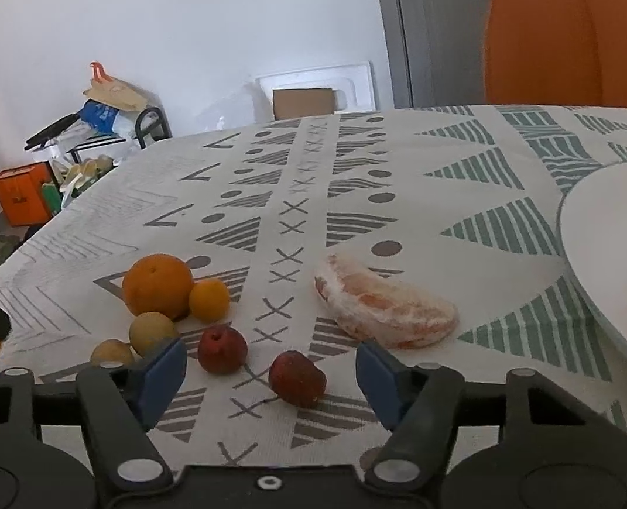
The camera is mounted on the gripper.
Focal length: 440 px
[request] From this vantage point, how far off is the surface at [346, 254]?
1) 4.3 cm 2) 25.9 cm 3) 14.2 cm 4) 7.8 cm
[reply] 2
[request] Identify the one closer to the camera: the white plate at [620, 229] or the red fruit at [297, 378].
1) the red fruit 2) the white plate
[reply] 1
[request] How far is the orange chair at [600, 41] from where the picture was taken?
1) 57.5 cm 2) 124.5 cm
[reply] 1
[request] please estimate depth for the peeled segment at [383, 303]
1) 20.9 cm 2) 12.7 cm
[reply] 1
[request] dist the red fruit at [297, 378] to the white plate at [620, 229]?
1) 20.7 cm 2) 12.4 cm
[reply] 1
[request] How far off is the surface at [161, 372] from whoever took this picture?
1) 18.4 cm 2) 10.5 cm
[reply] 2
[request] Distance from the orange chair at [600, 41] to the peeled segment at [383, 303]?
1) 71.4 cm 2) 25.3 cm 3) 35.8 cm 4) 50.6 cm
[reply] 1
